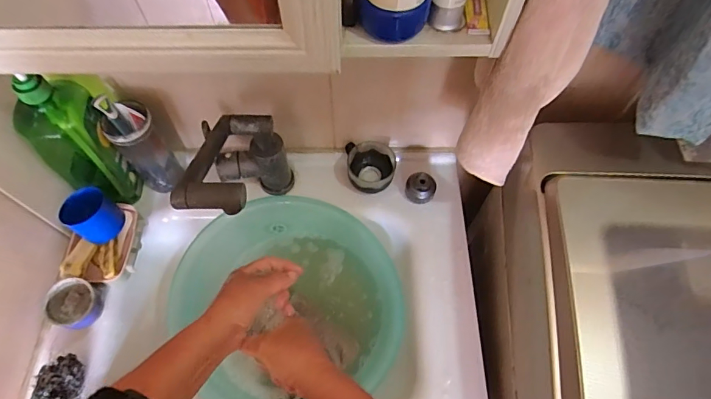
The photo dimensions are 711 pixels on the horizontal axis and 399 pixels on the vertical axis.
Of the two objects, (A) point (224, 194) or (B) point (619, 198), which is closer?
(A) point (224, 194)

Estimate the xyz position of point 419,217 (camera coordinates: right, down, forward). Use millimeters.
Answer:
(104, 29, 708)

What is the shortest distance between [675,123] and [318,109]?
0.442 metres

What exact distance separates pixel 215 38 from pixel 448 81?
1.091ft

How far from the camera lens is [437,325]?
2.078 ft

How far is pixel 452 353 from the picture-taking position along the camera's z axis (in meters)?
0.613

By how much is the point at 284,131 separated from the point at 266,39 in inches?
12.38

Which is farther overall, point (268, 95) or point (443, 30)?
point (268, 95)

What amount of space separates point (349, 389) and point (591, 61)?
0.517 metres

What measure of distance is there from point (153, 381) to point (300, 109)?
1.360 feet

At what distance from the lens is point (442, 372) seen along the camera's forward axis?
60.4cm

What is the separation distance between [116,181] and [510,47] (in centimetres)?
57.5

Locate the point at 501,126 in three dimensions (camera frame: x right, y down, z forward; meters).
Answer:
(0.162, -0.081, 0.486)

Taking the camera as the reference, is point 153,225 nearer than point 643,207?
No

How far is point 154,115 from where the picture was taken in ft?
2.203

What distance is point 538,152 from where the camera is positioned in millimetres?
691

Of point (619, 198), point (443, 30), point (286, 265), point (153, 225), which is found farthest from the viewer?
point (153, 225)

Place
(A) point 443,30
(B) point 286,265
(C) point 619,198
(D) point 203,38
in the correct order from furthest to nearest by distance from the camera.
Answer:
(C) point 619,198
(B) point 286,265
(A) point 443,30
(D) point 203,38

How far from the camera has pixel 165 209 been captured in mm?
722

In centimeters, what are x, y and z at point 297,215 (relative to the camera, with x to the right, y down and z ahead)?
(-9.7, 2.7, 73.2)

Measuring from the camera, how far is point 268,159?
2.089 ft

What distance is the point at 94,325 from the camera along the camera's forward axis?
613mm

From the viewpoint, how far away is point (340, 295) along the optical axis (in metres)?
0.692
